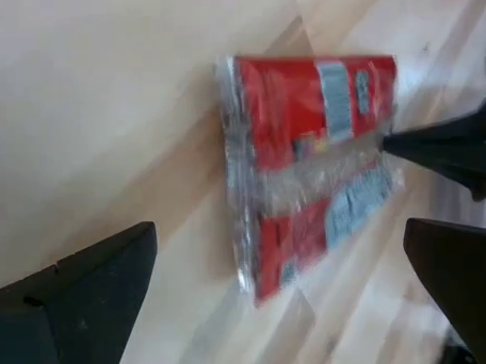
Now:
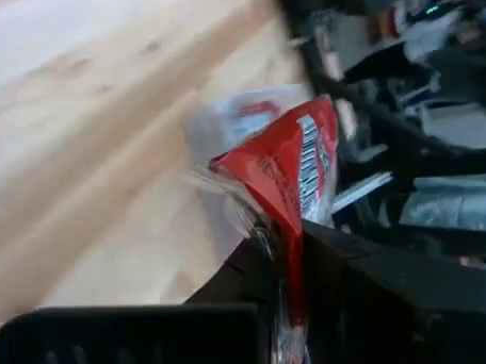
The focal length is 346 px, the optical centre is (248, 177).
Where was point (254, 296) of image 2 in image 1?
on the gripper
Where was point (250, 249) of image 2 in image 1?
on the gripper
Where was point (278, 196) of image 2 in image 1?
moved
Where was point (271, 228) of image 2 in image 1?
on the gripper
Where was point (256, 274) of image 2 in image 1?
on the gripper
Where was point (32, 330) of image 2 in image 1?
on the gripper
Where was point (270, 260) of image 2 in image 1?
on the gripper
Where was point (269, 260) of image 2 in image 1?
on the gripper
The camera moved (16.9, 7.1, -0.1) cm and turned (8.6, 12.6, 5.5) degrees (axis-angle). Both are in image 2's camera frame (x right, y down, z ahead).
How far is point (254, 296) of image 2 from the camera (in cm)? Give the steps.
Match in image 1: it moves with the camera, so can't triangulate
Depth by eye ≈ 6.2 cm
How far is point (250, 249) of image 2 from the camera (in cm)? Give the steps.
Match in image 1: it moves with the camera, so can't triangulate
Depth by eye ≈ 8.3 cm
